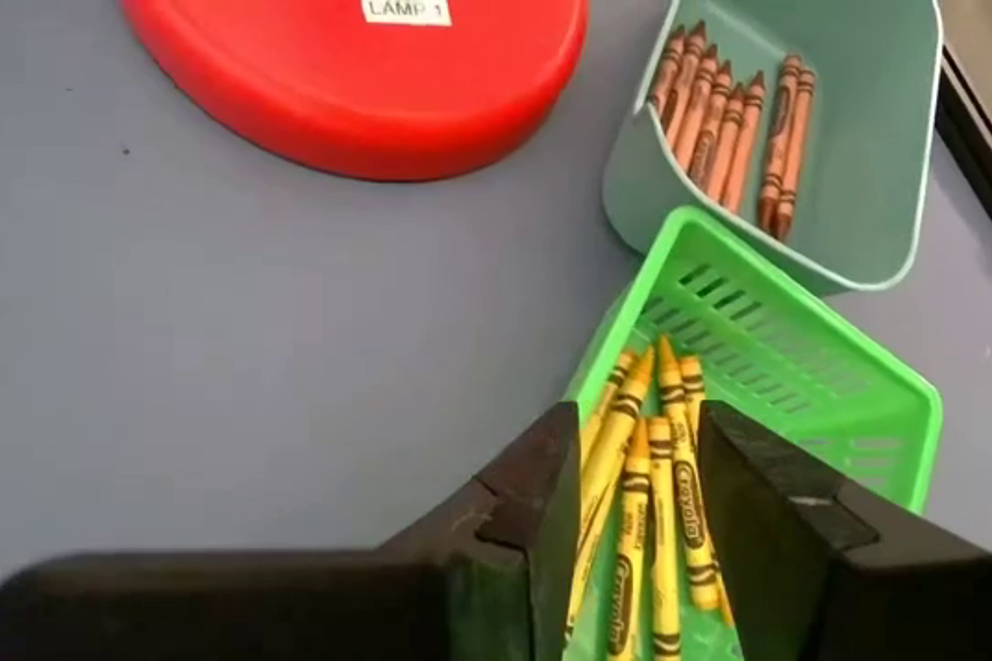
(1) Which border of the image, left or right, is nearer to the brown crayon at (739, 173)?
Solution: right
(2) Is the green basket at (796, 369) most distant from the left or right edge of the photo?
Solution: left
